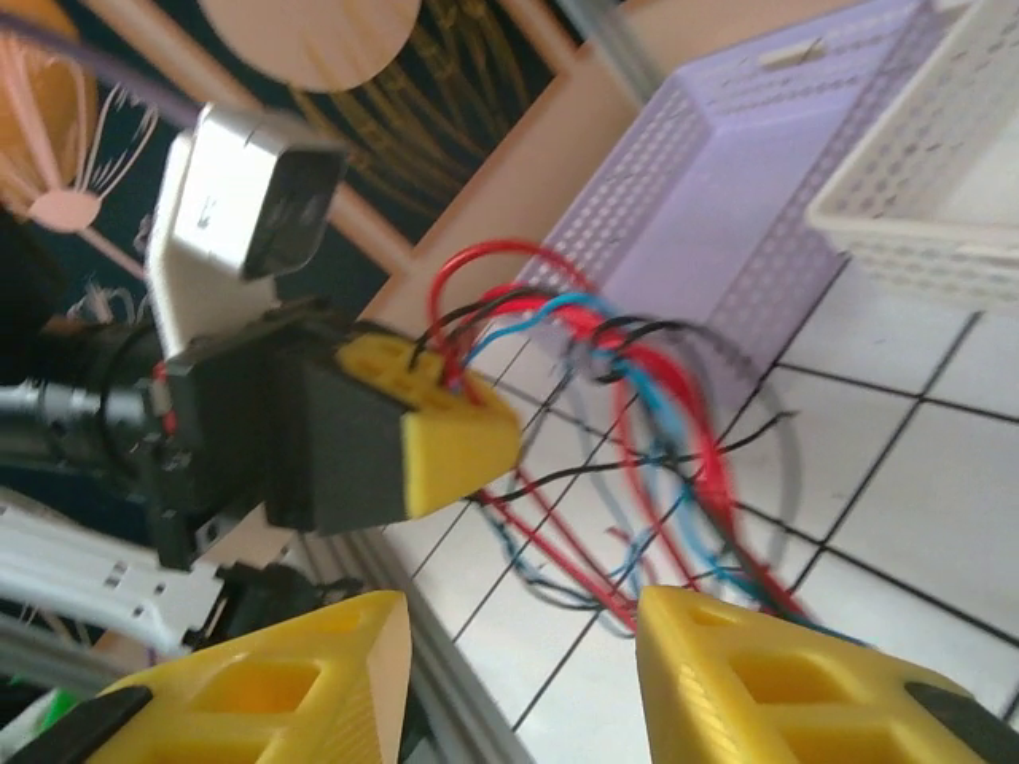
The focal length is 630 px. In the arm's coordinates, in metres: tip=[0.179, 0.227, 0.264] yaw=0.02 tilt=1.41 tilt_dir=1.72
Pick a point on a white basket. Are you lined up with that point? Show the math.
White basket: pixel (921, 202)
Going straight down, the gripper lands: below the image
Offset right in the image: about 0.155 m
Offset up in the image: about 0.339 m
Image right, in the arm's axes = (cos(yaw), sin(yaw)) = (cos(0.02), sin(0.02)) = (1.000, 0.020)
Image up, in the arm's axes = (-sin(yaw), cos(yaw)) = (-0.020, 1.000)
Move = offset right * image right + offset up * image up = 0.155 * (1.000, 0.020) + 0.339 * (-0.020, 1.000) = (0.148, 0.342) m
New position = tip + move = (0.179, 0.227) + (0.148, 0.342) = (0.327, 0.569) m
Length of the move = sqrt(0.148^2 + 0.342^2) = 0.373 m
Lined up (within 0.02 m)? 0.373 >= 0.02, so no
